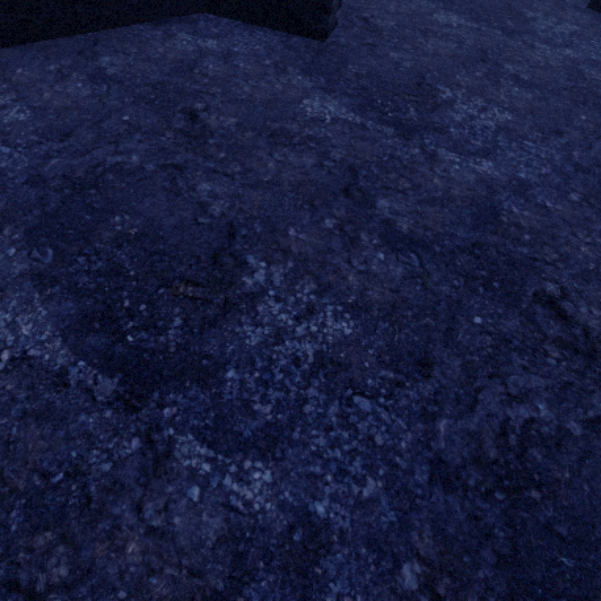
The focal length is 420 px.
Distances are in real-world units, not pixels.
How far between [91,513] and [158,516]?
0.30 m

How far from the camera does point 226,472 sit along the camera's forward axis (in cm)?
207

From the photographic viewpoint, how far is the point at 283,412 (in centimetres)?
228

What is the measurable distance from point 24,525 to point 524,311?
3.03 metres

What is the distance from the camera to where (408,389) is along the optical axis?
246 centimetres

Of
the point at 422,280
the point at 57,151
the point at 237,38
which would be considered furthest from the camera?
the point at 237,38

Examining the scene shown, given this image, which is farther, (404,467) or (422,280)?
(422,280)

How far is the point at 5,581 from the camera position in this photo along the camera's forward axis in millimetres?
1705

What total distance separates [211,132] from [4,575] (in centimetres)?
328

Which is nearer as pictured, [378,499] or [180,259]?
[378,499]

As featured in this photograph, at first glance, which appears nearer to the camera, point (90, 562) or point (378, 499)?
point (90, 562)

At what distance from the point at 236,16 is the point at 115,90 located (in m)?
2.18

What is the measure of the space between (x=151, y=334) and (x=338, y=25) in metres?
4.98

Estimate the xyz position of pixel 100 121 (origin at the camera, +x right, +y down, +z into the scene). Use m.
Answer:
(-1.78, -1.60, 3.52)

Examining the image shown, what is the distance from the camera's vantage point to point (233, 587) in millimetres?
1825

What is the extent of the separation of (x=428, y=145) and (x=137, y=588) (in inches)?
153

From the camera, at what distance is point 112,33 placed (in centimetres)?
449

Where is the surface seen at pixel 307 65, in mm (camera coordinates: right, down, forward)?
(66, -2663, 4583)

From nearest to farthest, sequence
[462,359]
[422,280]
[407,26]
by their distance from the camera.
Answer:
[462,359] → [422,280] → [407,26]

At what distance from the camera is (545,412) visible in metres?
2.51

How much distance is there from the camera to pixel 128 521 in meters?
1.89

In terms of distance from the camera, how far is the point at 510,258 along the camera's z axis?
320 cm

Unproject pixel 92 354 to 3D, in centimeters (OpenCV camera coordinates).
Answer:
(-117, 29, 230)
